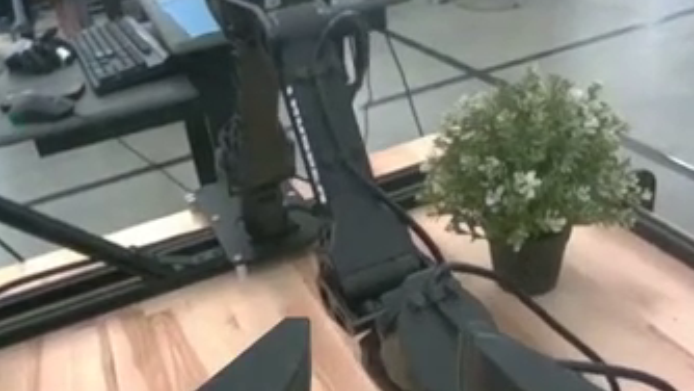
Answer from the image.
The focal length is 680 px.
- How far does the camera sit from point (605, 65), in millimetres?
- It's about 3406 millimetres away.
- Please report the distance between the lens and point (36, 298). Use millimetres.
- Point (36, 298) sits about 777 millimetres away.
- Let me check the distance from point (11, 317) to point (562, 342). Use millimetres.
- Around 601 millimetres, point to point.
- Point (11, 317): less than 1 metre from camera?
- Yes.
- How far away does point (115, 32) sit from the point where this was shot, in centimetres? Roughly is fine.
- 152 centimetres from the camera.
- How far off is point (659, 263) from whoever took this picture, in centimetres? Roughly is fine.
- Close to 73 centimetres.
